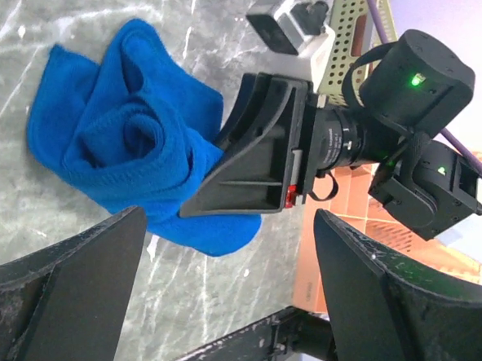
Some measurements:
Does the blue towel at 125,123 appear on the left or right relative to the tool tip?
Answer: left
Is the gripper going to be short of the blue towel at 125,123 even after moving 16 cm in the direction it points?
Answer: nope
